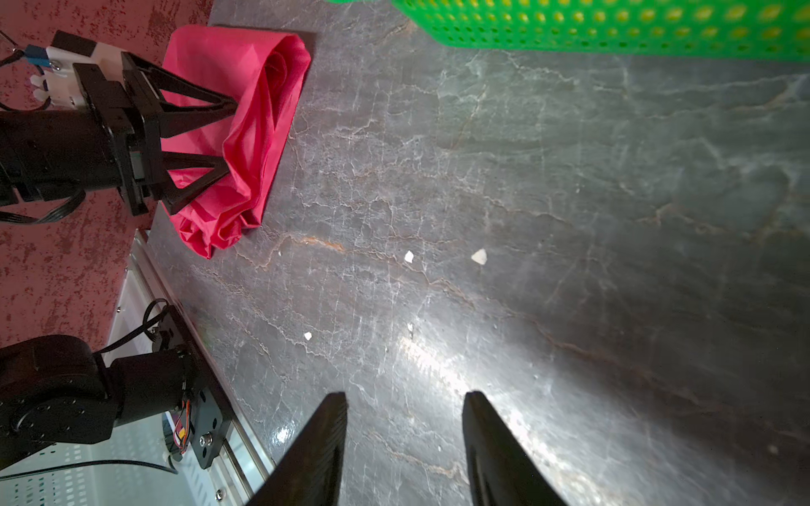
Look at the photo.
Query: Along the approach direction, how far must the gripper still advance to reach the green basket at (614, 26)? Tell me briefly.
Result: Around 86 mm forward.
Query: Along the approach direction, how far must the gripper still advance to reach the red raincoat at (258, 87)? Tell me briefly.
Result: Around 232 mm forward.
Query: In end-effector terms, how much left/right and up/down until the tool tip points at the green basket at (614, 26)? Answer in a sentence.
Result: Move the gripper 90 mm right and 113 mm up.
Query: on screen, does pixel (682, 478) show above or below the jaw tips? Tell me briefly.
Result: Pixel (682, 478) appears below the jaw tips in the image.
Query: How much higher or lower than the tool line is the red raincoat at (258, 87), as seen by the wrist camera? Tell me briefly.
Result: Looks like 96 mm up.
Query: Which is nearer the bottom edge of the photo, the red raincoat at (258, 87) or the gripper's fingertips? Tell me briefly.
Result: The gripper's fingertips are closer to the bottom edge than the red raincoat at (258, 87).
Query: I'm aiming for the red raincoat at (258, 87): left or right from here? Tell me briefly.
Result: Left, that's it.
